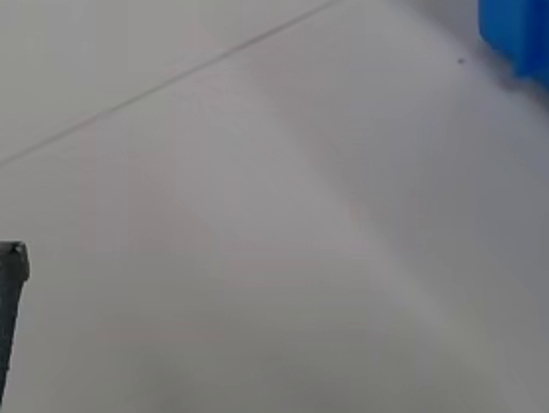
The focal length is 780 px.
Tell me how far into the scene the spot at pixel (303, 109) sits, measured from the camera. The depth is 26.8 centimeters.
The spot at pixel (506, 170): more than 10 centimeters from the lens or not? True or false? True.
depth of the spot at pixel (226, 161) I'd estimate 25.8 centimeters.
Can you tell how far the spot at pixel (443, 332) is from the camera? I'd say 20.5 centimeters.
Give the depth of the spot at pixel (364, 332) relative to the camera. It's about 20.8 centimeters away.
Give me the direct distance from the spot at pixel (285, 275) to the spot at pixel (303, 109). About 6.9 centimeters apart.
